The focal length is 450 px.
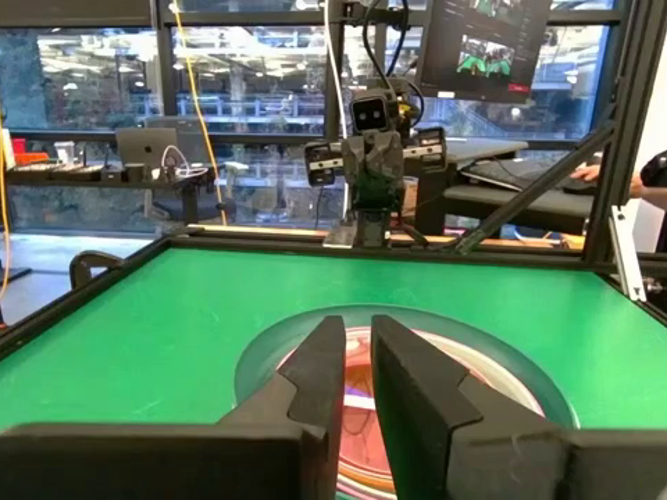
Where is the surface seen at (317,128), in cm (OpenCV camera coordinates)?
(-11.8, -86.5, 321.1)

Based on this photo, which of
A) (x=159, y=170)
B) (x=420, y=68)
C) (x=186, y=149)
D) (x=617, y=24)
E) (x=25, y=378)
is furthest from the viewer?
(x=617, y=24)

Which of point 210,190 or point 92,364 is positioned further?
point 210,190

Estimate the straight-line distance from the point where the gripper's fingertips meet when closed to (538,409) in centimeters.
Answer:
28.3

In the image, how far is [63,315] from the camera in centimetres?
50.7

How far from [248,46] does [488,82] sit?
7.885 feet

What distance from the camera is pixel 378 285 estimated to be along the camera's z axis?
638mm

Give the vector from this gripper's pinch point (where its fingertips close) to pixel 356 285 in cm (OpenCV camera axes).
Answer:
(2.6, 3.0, 52.6)

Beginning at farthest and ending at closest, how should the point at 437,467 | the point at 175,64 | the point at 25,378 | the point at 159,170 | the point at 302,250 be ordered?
1. the point at 175,64
2. the point at 159,170
3. the point at 302,250
4. the point at 25,378
5. the point at 437,467

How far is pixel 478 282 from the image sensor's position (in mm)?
664

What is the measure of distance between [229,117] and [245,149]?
249mm

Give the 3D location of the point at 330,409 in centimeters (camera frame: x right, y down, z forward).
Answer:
(-0.1, 2.2, 6.3)

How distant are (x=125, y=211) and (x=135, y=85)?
910 millimetres

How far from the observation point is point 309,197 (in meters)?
3.359

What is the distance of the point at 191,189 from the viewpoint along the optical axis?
86.71 inches

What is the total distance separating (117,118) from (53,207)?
0.843m

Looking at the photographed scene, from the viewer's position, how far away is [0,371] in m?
0.403

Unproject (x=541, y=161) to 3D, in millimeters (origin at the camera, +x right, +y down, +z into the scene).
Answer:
(529, -225, 1171)

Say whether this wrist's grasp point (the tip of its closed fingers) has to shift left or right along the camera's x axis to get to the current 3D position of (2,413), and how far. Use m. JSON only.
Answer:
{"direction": "left", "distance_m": 0.276}

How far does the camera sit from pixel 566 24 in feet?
9.247

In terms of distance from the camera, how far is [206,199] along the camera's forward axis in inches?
91.74

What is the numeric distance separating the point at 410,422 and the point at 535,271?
71.0cm

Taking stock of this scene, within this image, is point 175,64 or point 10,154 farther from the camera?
point 175,64

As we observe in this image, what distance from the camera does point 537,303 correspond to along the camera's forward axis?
0.601m

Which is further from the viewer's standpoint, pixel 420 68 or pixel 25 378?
pixel 420 68

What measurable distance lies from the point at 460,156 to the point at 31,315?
0.936 metres

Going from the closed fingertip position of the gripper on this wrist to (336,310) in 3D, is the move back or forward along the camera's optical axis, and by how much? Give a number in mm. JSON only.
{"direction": "forward", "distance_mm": 327}
